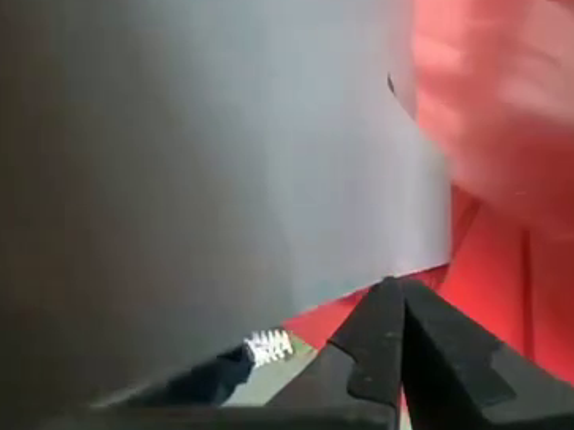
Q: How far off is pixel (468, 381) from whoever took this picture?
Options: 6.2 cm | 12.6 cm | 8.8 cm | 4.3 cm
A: 6.2 cm
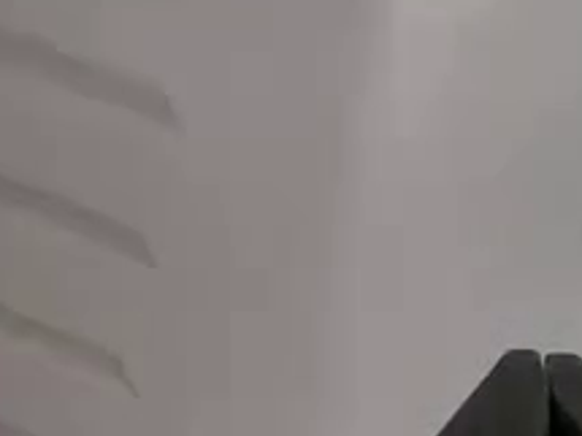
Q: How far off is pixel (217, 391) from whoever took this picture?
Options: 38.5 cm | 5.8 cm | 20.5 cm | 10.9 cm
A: 20.5 cm
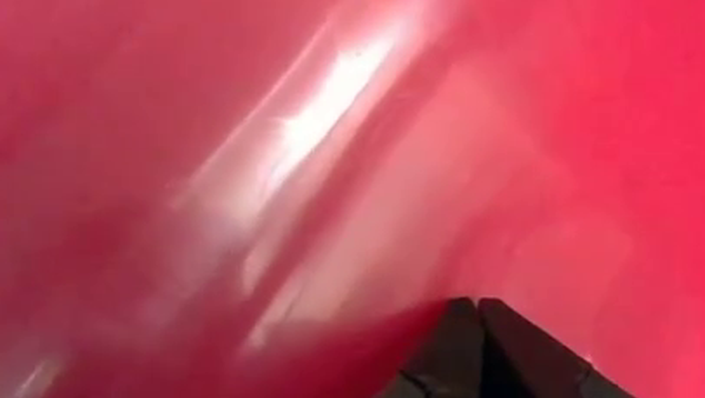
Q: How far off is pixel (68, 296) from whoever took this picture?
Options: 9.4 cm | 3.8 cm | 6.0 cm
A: 9.4 cm
